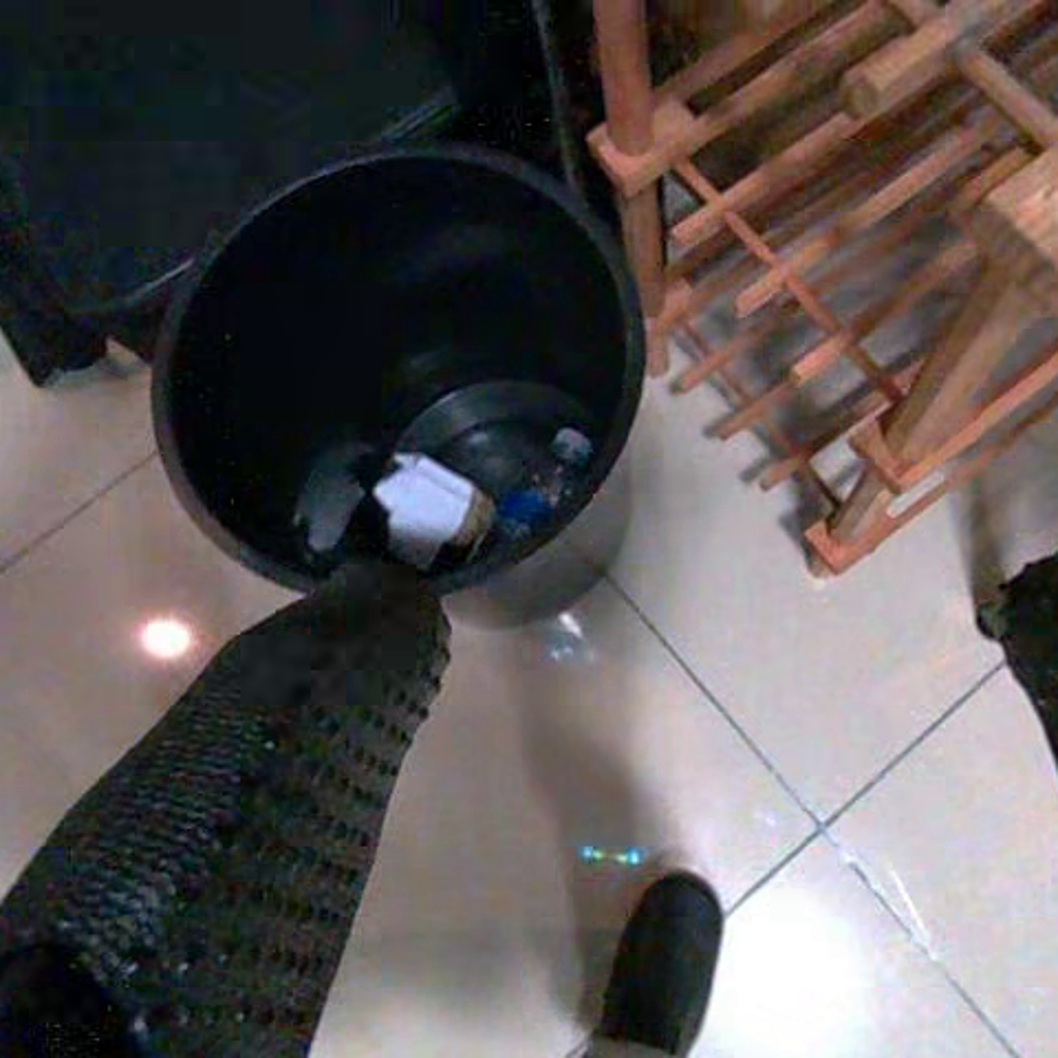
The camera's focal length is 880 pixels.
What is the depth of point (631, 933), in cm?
59.5
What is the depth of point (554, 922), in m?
0.62
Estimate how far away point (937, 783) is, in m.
0.62
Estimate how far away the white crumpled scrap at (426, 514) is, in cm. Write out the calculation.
True span: about 8.7 cm
Endpoints: (377, 481), (473, 545)
Apparent span = sqrt((473 - 377)^2 + (545 - 481)^2) = 115 px
Distance = focal length * true span / apparent span = 880 * 8.7 / 115 = 66.6 cm
